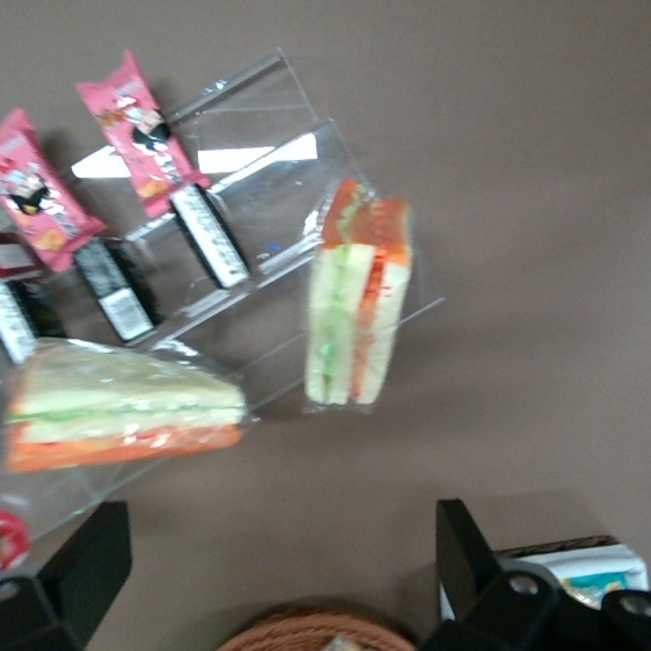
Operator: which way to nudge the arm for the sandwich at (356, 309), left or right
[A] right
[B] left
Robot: A
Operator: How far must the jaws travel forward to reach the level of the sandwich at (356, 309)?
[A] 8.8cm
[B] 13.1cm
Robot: B
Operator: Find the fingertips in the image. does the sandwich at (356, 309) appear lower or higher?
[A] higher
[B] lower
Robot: A
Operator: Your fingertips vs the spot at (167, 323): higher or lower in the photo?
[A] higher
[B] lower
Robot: B
